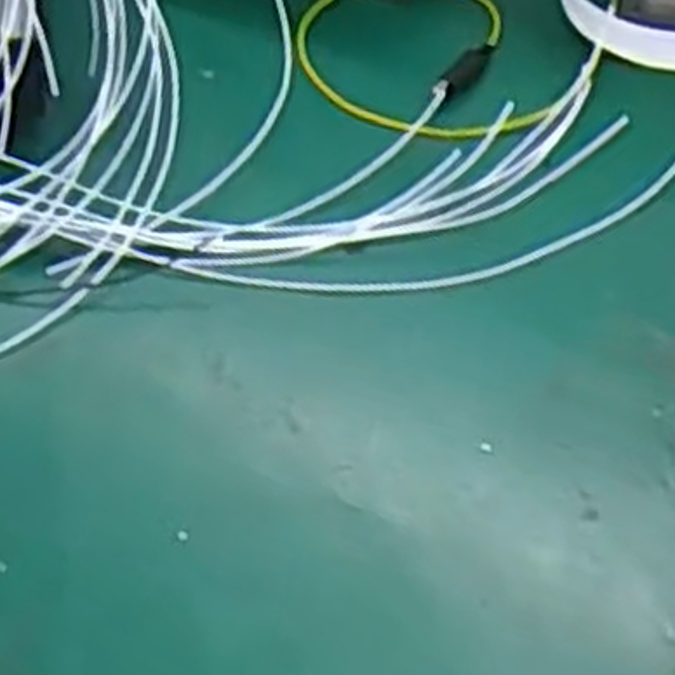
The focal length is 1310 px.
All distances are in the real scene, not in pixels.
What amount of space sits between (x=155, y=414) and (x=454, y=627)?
0.11m

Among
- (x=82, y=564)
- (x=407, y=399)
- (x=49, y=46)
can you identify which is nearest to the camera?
(x=82, y=564)

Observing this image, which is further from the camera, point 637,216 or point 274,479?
point 637,216

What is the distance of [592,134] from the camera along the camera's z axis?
48.7cm

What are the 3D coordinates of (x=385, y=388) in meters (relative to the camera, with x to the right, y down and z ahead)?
(0.015, 0.016, 0.409)

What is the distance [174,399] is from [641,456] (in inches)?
5.54

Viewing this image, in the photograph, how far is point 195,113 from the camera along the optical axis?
0.48 metres

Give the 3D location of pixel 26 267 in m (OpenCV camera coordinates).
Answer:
(-0.103, -0.023, 0.428)

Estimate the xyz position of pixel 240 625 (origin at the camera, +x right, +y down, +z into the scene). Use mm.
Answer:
(-26, 77, 356)

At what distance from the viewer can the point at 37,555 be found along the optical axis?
364 mm

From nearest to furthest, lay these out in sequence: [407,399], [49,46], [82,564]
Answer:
[82,564] → [407,399] → [49,46]

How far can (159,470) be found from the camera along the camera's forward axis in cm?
38.6

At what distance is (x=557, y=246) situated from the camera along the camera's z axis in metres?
0.46

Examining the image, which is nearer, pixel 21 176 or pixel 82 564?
pixel 82 564

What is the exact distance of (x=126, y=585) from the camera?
1.189ft

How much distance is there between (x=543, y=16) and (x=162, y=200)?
0.601ft

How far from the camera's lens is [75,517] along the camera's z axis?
0.37m

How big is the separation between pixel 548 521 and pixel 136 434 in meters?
0.12

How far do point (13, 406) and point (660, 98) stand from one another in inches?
10.55

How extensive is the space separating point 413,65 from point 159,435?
19.3cm

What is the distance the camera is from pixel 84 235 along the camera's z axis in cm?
43.0

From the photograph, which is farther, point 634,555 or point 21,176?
point 21,176

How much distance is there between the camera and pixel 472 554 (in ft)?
1.23
